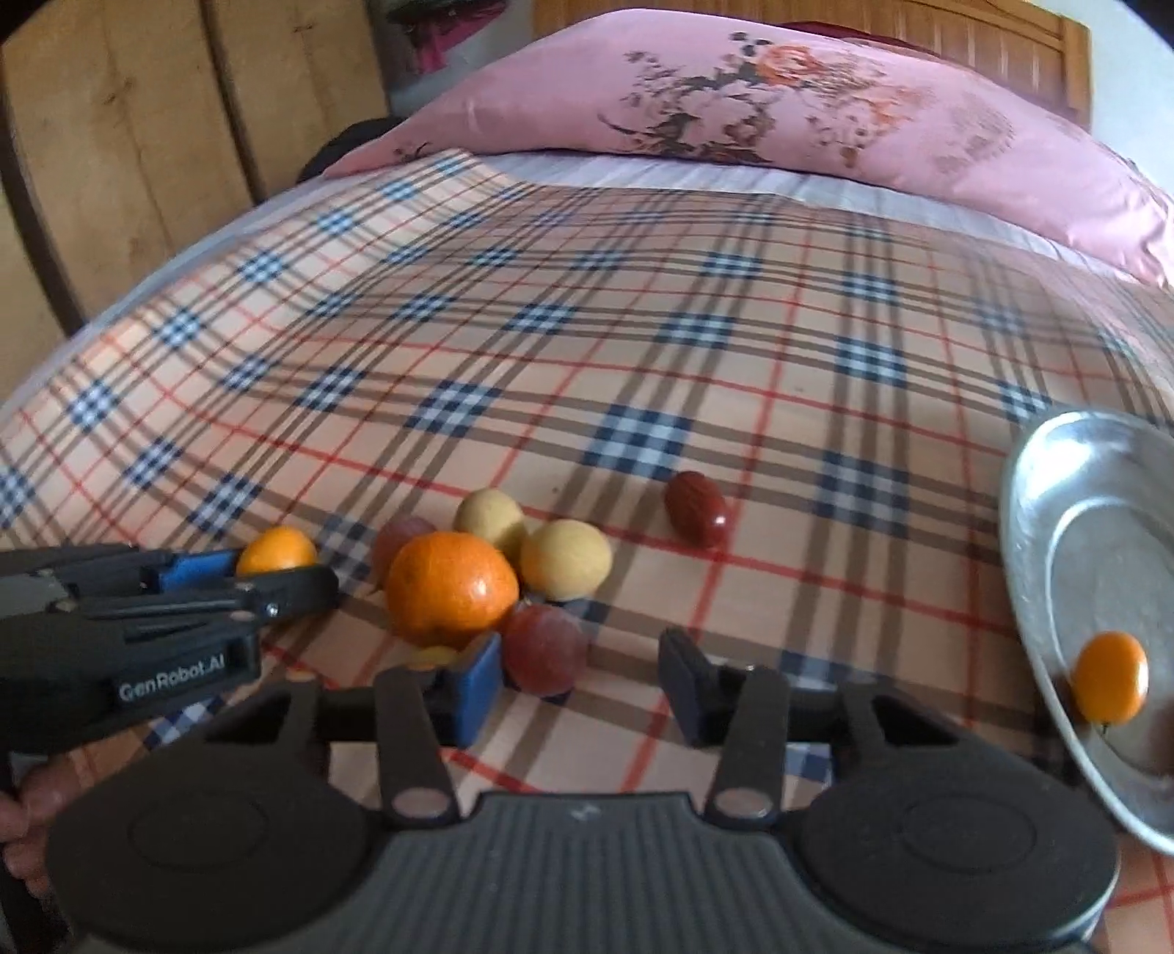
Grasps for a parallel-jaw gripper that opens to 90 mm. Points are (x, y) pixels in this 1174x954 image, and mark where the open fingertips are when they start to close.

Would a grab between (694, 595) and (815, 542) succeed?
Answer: No

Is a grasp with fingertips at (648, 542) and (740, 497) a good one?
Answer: Yes

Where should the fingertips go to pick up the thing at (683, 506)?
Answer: [[648, 544], [740, 495]]

